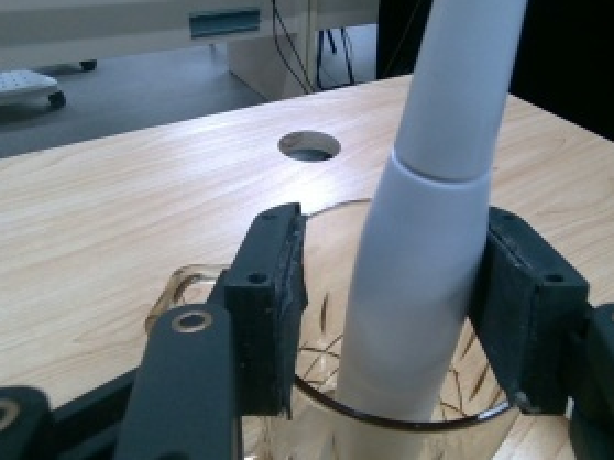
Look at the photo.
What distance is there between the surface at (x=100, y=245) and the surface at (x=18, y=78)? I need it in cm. I get 156.9 centimeters.
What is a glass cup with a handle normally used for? Holding drinks.
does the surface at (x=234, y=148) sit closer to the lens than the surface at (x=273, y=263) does no
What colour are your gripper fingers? My gripper fingers are black.
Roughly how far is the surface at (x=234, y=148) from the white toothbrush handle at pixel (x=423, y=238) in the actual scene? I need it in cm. I'd say 30.4 centimeters.
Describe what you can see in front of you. My two dark gripper fingers are around a smooth white, rod-like object that stands in a clear, amber-tinted glass cup with a handle. The cup is on a light wood-grain table with a round hole in its top. Behind the table there is a grey floor, some cables and pale furniture.
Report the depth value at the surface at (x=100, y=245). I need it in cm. That's 27.8 centimeters.
